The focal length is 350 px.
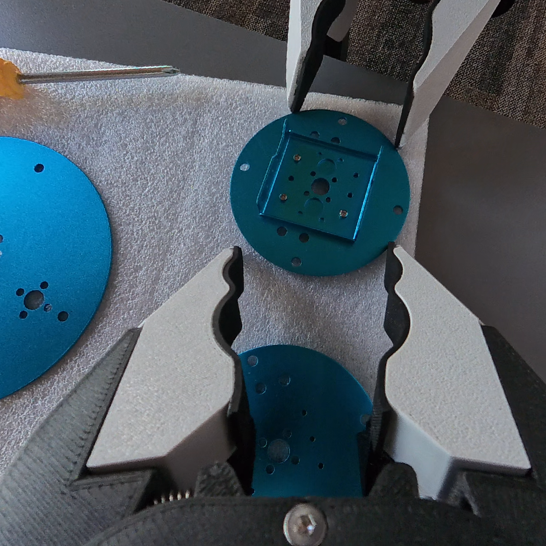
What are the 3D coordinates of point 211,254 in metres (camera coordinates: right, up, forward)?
(-0.025, 0.008, 0.159)

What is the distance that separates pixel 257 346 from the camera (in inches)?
5.83

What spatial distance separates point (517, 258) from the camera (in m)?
0.146

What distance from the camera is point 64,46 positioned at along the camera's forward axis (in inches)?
7.79

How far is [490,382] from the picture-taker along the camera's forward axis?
0.229 feet

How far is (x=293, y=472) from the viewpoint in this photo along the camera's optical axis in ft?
0.433

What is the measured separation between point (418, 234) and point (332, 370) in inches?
2.84

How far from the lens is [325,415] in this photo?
0.445 feet

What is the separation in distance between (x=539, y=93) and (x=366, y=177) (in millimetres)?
1143

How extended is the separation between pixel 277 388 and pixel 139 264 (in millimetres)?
80

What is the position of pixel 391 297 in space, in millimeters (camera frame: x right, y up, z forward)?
(35, -7, 100)

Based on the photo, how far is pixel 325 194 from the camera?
15.6 centimetres

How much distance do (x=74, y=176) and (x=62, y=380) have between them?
0.293 ft

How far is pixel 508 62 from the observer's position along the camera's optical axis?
0.951 metres

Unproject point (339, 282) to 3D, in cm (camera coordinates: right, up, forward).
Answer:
(3.0, -0.5, 15.0)

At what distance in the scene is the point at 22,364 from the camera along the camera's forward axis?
15.6cm

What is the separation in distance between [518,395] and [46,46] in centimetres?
25.3
